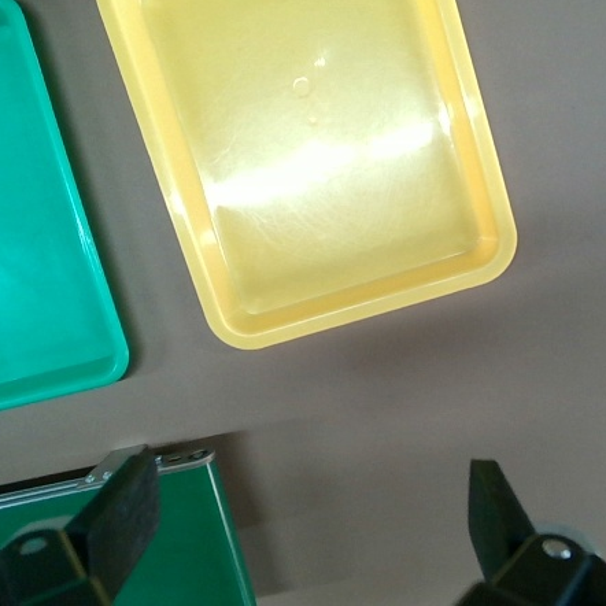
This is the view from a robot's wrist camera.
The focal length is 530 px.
The shallow yellow plastic tray near (300, 78), left of the hand or right of it? Return JSON.
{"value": "left"}

How far is the shallow yellow plastic tray near (300, 78) from the tool's pointing line, up or down, in the wrist camera image? Answer in cm. Round it. Return JSON. Positive means down.
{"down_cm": -19}

What's the sideways correction so the jaws line up with the green tray near (14, 311)? Answer in cm. Round it. Return JSON. Count right as positive.
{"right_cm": -29}

Forward gap along the gripper's axis between gripper tips and the shallow yellow plastic tray near (300, 78)? Answer in cm. Round it. Return JSON.
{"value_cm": 30}

